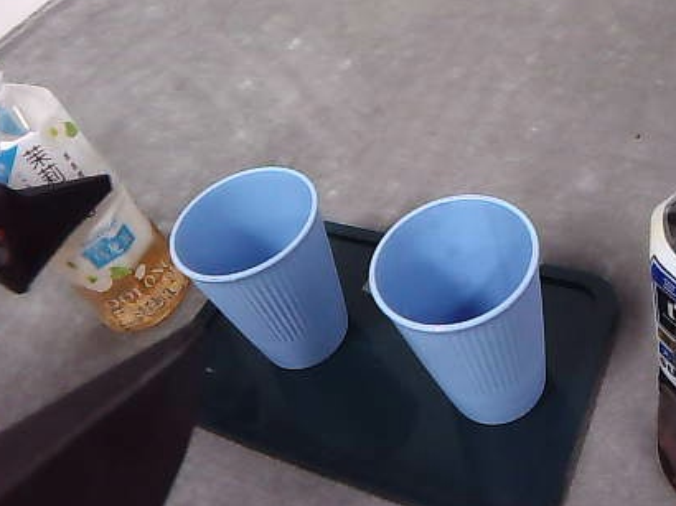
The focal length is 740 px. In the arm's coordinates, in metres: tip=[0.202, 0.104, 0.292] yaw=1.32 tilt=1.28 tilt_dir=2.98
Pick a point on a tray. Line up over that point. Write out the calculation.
Tray: pixel (561, 435)
Going straight down, the gripper lands: below the picture
Gap right in the picture ≈ -0.008 m
Gap up in the picture ≈ 0.137 m
Picture right, in the arm's axes = (cos(yaw), sin(yaw)) = (cos(1.32), sin(1.32)) = (0.248, 0.969)
Picture up, in the arm's axes = (-sin(yaw), cos(yaw)) = (-0.969, 0.248)
Move = gap right · picture right + gap up · picture up = -0.008 · (0.248, 0.969) + 0.137 · (-0.969, 0.248) = (-0.135, 0.026) m
Goal = tip + move = (0.202, 0.104) + (-0.135, 0.026) = (0.067, 0.130) m
Length of the move = √((-0.135)² + 0.026²) = 0.137 m
Already lined up (within 0.02 m)? 0.137 ≥ 0.02, so no
